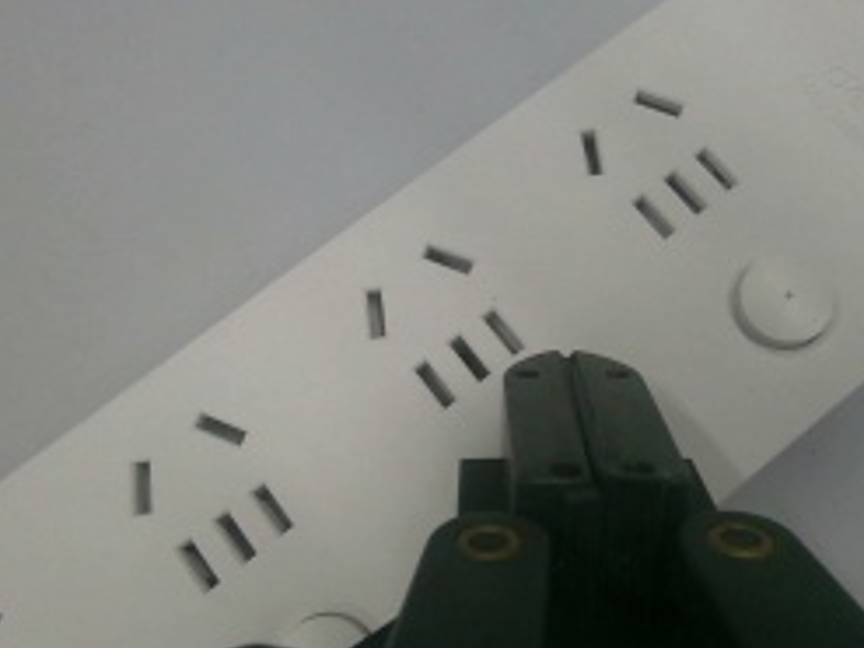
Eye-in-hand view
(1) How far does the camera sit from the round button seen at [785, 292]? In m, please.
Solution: 0.112 m.
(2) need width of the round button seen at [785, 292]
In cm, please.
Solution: 1.4 cm.
